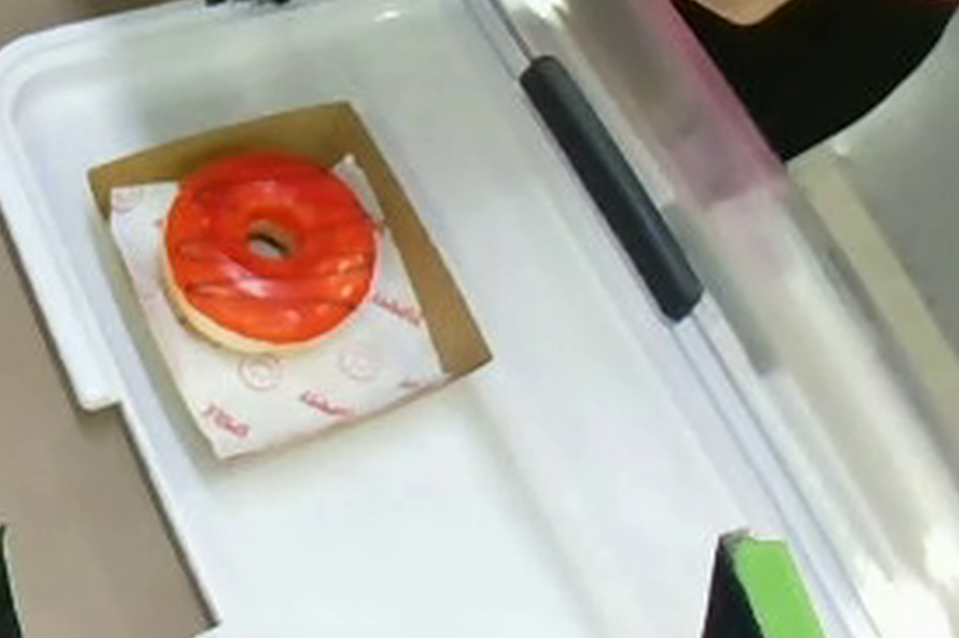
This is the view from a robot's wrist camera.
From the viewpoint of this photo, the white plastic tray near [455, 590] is 495 millimeters away.
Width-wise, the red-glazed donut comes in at 88 millimeters.
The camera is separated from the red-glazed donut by 531 millimeters.
